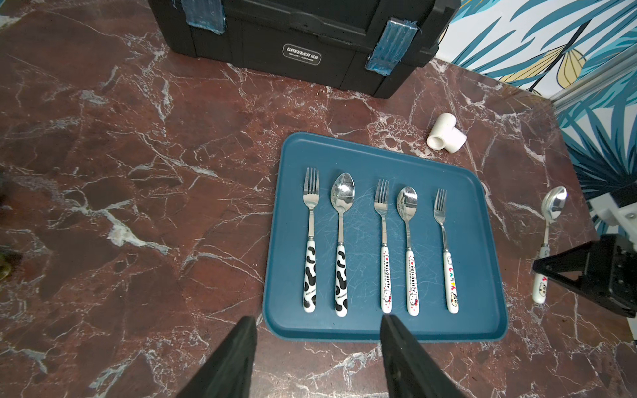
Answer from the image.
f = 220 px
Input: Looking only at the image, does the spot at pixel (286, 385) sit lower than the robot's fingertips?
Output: yep
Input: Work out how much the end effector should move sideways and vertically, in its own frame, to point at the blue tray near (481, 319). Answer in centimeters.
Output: right by 25.5cm / down by 22.8cm
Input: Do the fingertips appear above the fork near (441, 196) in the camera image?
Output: nope
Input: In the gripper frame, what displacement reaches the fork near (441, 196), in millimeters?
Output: right by 218mm / down by 88mm / forward by 289mm
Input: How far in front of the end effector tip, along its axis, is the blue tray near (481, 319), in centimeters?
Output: about 16.7cm
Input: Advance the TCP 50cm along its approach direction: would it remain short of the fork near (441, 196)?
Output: nope
